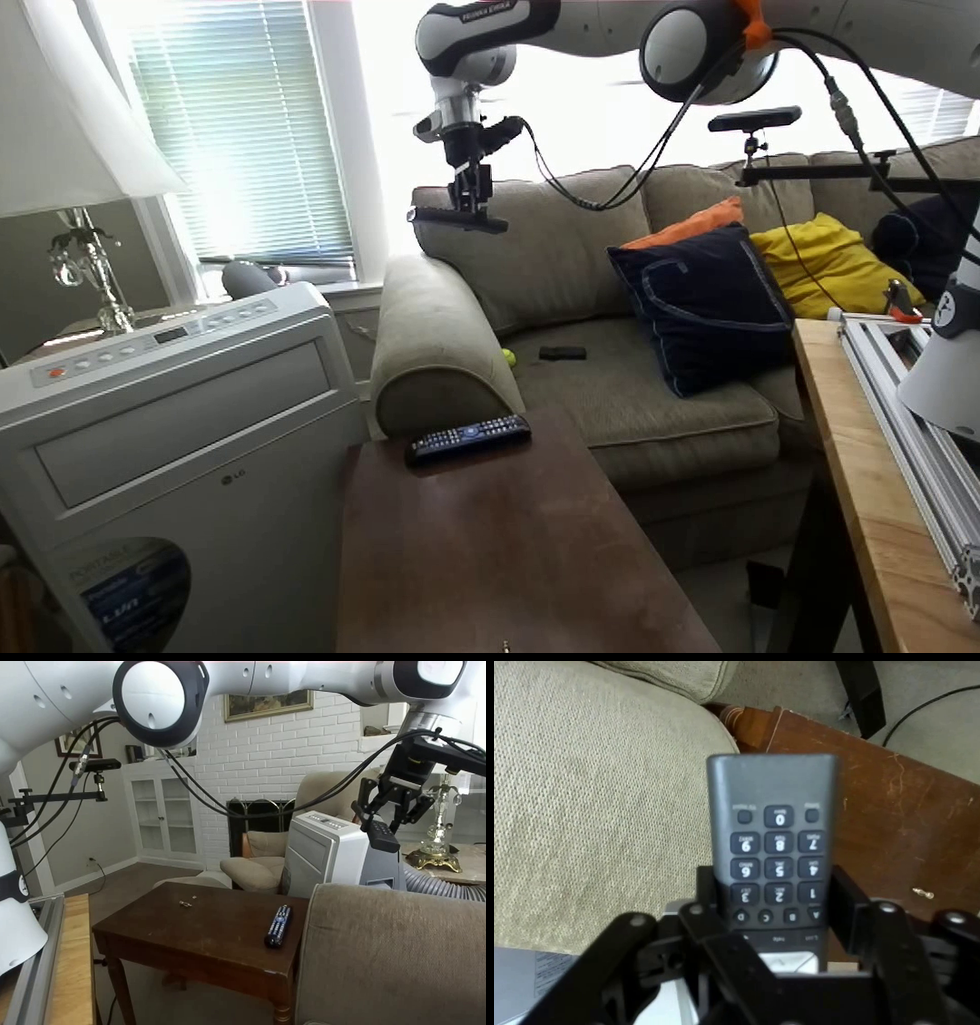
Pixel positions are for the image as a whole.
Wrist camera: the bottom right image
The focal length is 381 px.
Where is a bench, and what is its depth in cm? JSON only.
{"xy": [916, 823], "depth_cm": 64.7}
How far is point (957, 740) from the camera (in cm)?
136.7
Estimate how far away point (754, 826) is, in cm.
14.3
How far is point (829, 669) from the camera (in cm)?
107.0
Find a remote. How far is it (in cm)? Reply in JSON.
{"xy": [774, 851], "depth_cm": 14.5}
